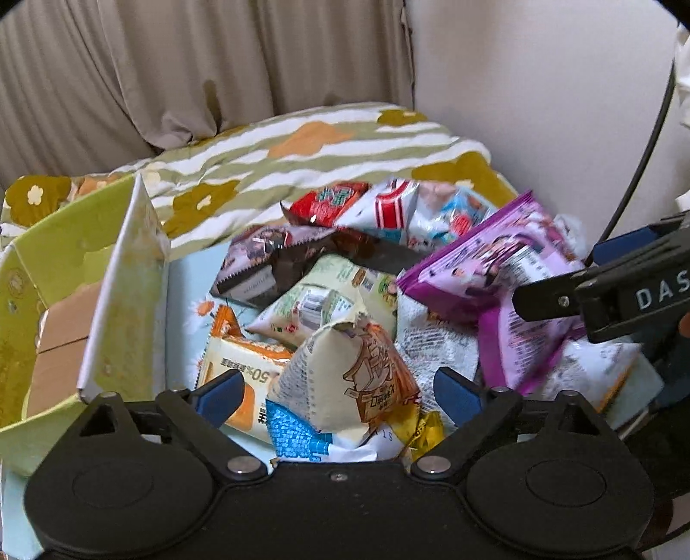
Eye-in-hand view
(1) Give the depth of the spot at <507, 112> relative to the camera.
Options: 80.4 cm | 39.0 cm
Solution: 80.4 cm
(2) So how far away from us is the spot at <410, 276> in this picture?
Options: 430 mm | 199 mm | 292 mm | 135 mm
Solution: 199 mm
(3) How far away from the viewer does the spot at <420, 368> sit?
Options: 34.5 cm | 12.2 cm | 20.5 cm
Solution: 20.5 cm
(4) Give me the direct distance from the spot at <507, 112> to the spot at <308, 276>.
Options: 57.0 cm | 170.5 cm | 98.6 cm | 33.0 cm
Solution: 98.6 cm
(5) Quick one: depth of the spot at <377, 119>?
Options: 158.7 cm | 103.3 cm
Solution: 103.3 cm
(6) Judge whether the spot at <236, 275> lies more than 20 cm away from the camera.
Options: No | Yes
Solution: Yes
